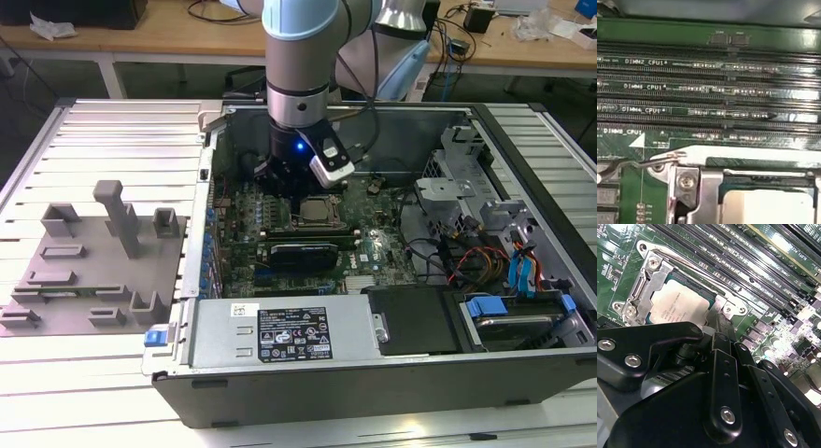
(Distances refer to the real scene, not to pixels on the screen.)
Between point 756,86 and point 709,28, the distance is 3 cm.
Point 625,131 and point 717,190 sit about 5 cm from each other.
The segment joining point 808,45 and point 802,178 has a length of 6 cm.
